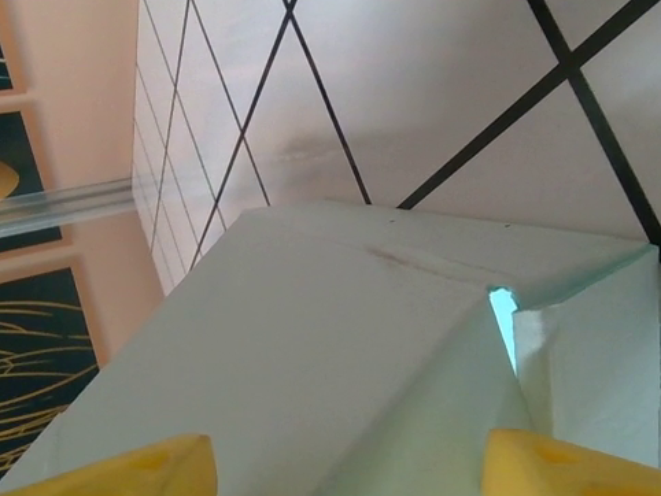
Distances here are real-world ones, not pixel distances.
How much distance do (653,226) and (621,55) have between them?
0.115 ft

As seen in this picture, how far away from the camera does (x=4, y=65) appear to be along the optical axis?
53.0 centimetres

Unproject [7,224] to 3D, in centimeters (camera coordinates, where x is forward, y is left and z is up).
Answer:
(77.7, 46.3, 3.4)

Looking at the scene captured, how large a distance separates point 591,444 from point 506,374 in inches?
1.05

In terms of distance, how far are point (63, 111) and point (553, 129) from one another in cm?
63.4

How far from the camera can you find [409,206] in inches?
7.30

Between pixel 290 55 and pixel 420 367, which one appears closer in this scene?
pixel 420 367

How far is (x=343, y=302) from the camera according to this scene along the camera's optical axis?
0.136 meters

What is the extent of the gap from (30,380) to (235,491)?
76.2 cm

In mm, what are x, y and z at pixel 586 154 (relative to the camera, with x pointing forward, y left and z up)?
(120, -57, 21)

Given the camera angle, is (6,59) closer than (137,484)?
No

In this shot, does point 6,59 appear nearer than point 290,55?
No

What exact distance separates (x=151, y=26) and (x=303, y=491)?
1.430 feet

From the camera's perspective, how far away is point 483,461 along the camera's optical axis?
0.095 meters

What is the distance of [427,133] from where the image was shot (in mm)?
167

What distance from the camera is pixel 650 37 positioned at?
0.102 meters

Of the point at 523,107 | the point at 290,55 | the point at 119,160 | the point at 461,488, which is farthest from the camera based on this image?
the point at 119,160

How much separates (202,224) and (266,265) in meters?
0.293

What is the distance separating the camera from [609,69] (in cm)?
11.0

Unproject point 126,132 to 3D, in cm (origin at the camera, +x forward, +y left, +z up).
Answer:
(71.7, 26.8, 15.2)

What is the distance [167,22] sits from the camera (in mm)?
396

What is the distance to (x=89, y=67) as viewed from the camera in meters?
0.574

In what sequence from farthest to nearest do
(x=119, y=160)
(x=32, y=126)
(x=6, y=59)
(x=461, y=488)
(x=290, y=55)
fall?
(x=119, y=160)
(x=32, y=126)
(x=6, y=59)
(x=290, y=55)
(x=461, y=488)
